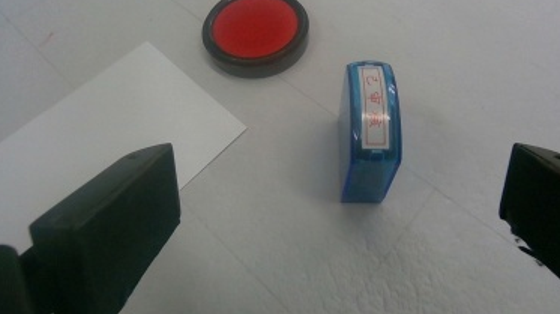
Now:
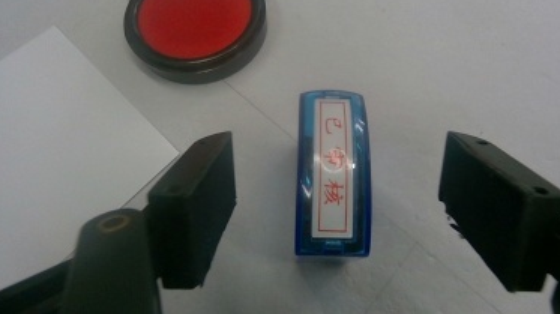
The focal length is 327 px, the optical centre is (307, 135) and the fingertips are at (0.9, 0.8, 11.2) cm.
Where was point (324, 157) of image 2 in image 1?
[367, 98]
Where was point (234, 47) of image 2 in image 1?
[287, 48]
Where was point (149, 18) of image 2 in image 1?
[221, 29]
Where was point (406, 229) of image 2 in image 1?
[426, 179]
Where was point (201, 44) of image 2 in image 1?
[261, 47]
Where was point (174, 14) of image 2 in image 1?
[240, 26]
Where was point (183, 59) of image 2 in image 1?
[248, 58]
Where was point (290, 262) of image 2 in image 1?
[337, 203]
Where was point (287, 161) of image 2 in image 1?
[330, 131]
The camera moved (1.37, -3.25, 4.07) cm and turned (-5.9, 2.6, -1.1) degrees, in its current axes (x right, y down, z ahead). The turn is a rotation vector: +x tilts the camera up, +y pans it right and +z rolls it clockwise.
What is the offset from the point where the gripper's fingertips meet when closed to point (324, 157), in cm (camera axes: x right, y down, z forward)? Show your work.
Same point in image 1: (367, 98)
Lens distortion: small
Without the rotation = (367, 98) rotated by (5.9, -2.6, 1.1) degrees = (354, 65)
Disparity in y = 65 - 157 = -92 px
Pixels from centre = 65 - 135 = -70 px
Depth = (focal length * move down - pixels from centre * move ahead) / disparity = (327 * (-3.25) - (-70) * 4.07) / (-92) = (-1062.75 - (-284.9)) / (-92) = -777.85 / (-92) = 8.5 cm
Right of the camera = (x - centre x) * depth / focal length = (324 - 307) * 8.5 / 327 = 0.4 cm
Down from the camera = (y - centre y) * depth / focal length = (157 - 135) * 8.5 / 327 = 0.6 cm
From the fingertips = (right, down, depth) - fingertips = (0.4, 0.6, 8.5) - (0.9, 0.8, 11.2) = (-0.5, -0.2, -2.7) cm
Between the fingers? maybe
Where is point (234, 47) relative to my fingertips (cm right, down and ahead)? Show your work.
Same point in image 1: (287, 48)
Lens distortion: small
Without the rotation = (287, 48) rotated by (5.9, -2.6, 1.1) degrees = (273, 10)
Disparity in x = 273 - 234 = 39 px
Pixels from centre = 273 - 307 = -34 px
Depth = (focal length * move right - pixels from centre * move ahead) / disparity = (327 * 1.37 - (-34) * 4.07) / 39 = (447.99 - (-138.38)) / 39 = 586.37 / 39 = 15.0 cm
Right of the camera = (x - centre x) * depth / focal length = (234 - 307) * 15.0 / 327 = -3.3 cm
Down from the camera = (y - centre y) * depth / focal length = (47 - 135) * 15.0 / 327 = -4.0 cm
From the fingertips = (right, down, depth) - fingertips = (-3.3, -4.0, 15.0) - (0.9, 0.8, 11.2) = (-4.2, -4.8, 3.8) cm
Between the fingers? no
